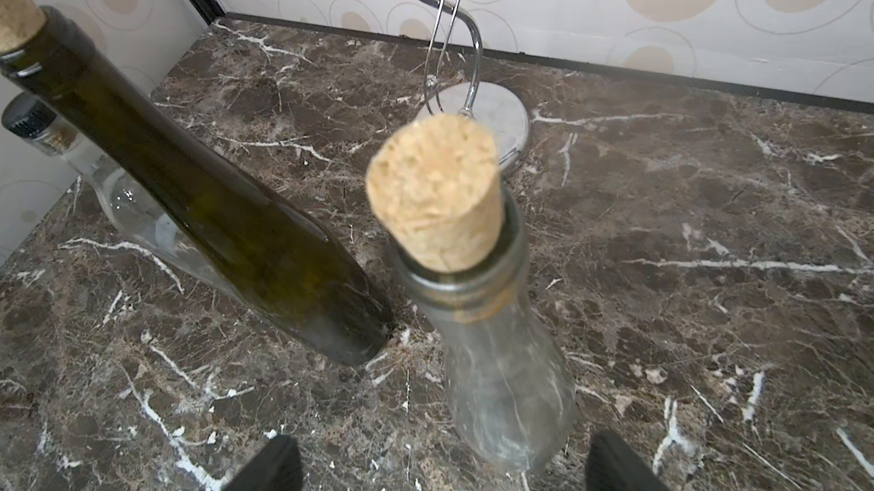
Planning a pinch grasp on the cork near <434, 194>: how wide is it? 2.1 cm.
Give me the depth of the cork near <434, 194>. 6.5 cm.
